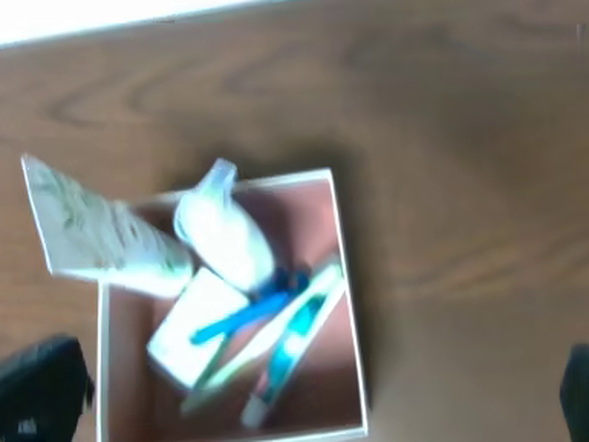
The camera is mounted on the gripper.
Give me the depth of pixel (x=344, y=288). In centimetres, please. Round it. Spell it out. forty-four centimetres
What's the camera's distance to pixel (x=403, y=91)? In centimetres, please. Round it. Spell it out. fifty centimetres
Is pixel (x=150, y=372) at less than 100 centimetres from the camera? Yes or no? yes
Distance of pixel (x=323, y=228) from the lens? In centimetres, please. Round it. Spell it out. forty-six centimetres
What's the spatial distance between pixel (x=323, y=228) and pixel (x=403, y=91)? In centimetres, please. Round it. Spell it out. seventeen centimetres
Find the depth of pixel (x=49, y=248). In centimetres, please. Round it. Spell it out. twenty-eight centimetres
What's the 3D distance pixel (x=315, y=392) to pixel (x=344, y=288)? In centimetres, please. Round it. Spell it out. nine centimetres
